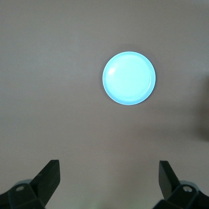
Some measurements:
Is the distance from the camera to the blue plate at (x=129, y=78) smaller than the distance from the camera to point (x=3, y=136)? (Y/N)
Y
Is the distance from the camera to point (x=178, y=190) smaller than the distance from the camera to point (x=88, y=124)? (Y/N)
Y
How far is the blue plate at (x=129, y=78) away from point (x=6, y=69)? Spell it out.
eighteen inches
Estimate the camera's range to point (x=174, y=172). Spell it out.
twenty-five inches
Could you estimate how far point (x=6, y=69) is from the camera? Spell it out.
twenty-six inches
